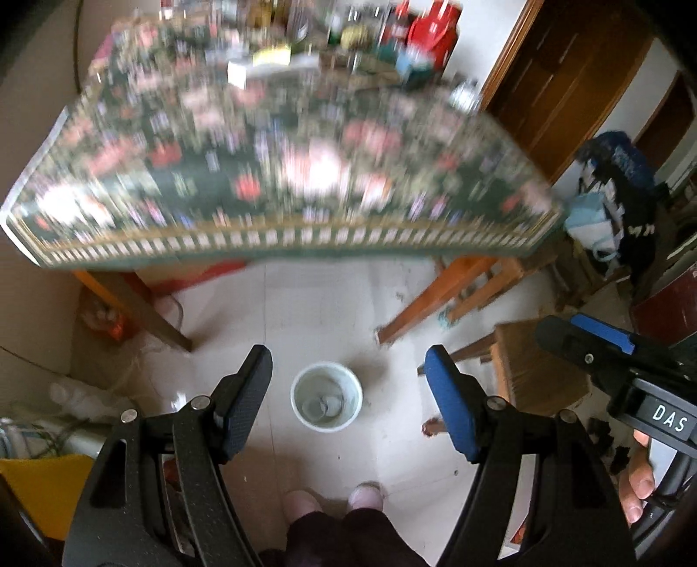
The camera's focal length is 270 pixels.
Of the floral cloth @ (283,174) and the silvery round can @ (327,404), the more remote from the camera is the silvery round can.
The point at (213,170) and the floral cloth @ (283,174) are 0.055 meters apart.
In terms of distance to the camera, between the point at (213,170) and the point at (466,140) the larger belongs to the point at (466,140).
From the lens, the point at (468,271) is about 0.451 meters away.
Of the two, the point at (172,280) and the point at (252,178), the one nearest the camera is the point at (252,178).
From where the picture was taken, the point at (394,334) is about 0.789 meters away.
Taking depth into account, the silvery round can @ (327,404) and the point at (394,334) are 0.297 meters apart.
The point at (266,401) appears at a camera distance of 0.728 meters.
